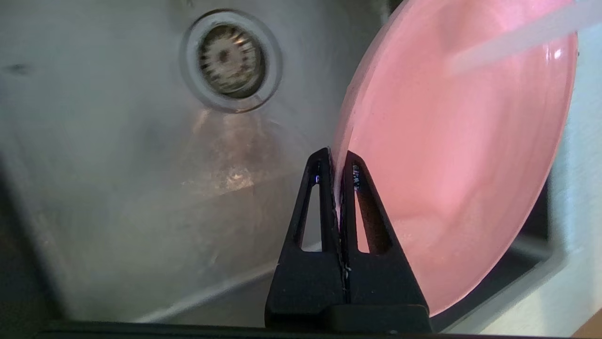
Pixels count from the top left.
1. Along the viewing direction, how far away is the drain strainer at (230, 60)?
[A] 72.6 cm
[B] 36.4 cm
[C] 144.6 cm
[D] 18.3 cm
[B]
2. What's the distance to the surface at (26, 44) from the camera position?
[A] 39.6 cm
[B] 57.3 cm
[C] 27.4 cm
[C]
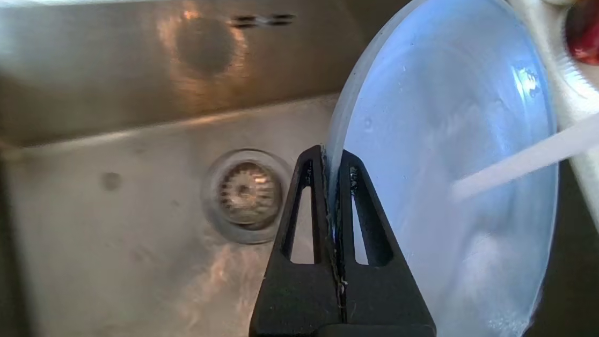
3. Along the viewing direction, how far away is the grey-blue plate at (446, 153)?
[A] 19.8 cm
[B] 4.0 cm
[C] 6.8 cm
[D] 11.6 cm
[A]
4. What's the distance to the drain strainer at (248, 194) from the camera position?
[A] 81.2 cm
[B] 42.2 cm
[B]
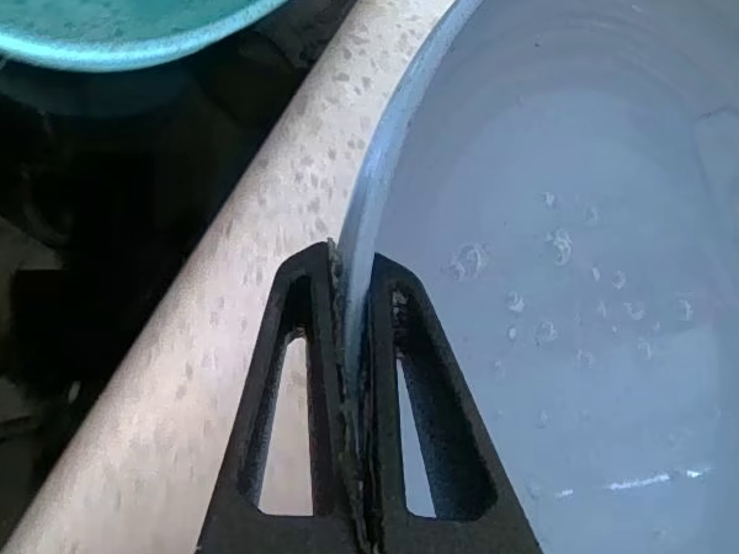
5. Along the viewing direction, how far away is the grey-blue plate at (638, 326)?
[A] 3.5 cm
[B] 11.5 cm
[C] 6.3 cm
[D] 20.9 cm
[D]
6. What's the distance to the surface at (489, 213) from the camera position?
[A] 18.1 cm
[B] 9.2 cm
[A]
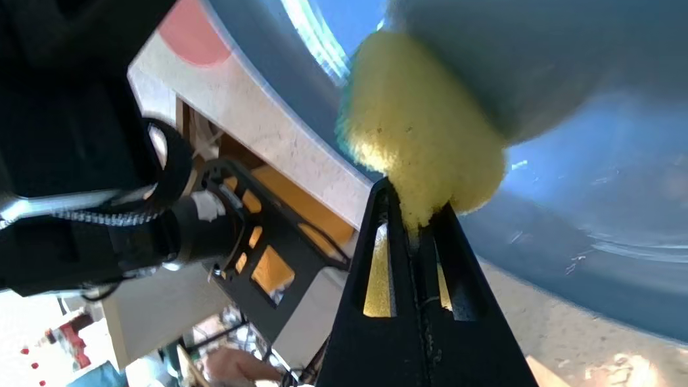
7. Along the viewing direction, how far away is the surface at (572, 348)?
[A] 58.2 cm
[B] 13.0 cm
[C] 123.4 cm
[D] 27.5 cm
[D]
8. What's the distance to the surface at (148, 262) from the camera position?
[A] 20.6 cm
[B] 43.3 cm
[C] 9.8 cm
[B]
